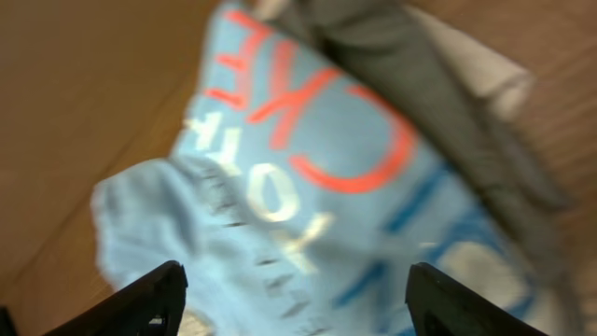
Input: Is pixel (x=265, y=291) farther from the camera than pixel (x=179, y=248), or is it the other way around?
Output: pixel (x=179, y=248)
Input: From where this photo was taken, how far away is pixel (x=269, y=207), in mm? Digits only.
Output: 173
Input: Please verify whether the lens is less than 200mm from pixel (x=85, y=141). Write 1 for yes and 0 for no.
Output: 0
Input: how far away is pixel (x=592, y=240) from the camera in this shot
I need it in mm. Digits only.
Output: 191
Input: Am I right that pixel (x=198, y=47) is closer to the camera than pixel (x=355, y=88), or not? Write 1 for yes and 0 for no.
Output: 0
